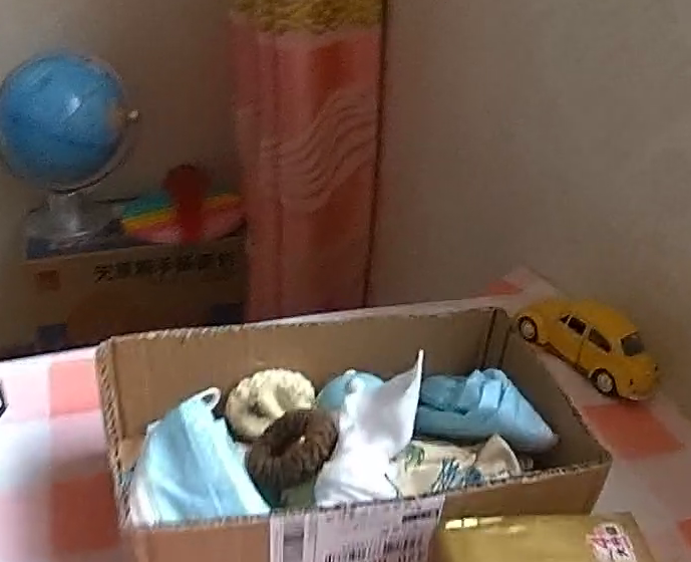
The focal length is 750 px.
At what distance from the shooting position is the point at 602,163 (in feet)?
1.849

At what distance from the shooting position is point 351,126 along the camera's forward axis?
92.3cm

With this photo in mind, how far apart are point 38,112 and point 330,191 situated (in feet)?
1.376

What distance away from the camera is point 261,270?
1025 millimetres

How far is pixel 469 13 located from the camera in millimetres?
713

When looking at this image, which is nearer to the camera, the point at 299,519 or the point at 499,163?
the point at 299,519

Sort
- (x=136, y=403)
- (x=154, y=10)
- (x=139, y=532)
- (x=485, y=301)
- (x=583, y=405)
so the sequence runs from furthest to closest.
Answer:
1. (x=154, y=10)
2. (x=485, y=301)
3. (x=583, y=405)
4. (x=136, y=403)
5. (x=139, y=532)

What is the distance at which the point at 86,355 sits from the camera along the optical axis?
1.599ft

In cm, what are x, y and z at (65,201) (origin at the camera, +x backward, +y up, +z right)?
(-110.4, 13.5, -42.6)

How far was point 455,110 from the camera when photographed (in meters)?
0.774

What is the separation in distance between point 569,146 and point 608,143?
50mm

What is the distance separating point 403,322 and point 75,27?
3.065 feet

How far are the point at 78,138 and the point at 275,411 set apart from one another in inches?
29.79

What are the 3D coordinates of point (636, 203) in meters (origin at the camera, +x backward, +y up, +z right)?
(-0.529, 0.065, 0.217)

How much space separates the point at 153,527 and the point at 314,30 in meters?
0.691

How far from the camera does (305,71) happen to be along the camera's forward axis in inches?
33.61

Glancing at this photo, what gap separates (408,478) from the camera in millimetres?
354

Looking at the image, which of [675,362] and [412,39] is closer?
[675,362]

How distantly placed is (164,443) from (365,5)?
684 mm

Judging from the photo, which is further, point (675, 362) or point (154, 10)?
point (154, 10)

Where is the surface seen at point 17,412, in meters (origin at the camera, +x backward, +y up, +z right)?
(-0.428, -0.078, -0.203)

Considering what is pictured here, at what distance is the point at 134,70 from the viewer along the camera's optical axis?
117.8 cm

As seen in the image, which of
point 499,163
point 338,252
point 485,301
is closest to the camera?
point 485,301
